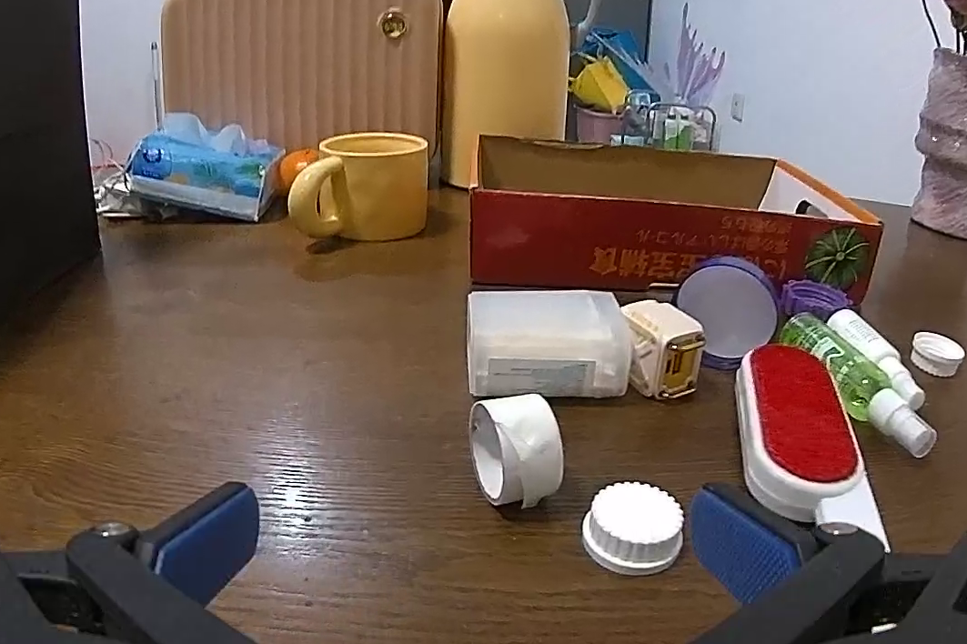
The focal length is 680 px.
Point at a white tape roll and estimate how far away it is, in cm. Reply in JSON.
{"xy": [517, 451], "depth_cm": 25.8}
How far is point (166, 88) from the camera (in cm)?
65.2
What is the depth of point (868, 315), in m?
0.48
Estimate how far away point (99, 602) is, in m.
0.07
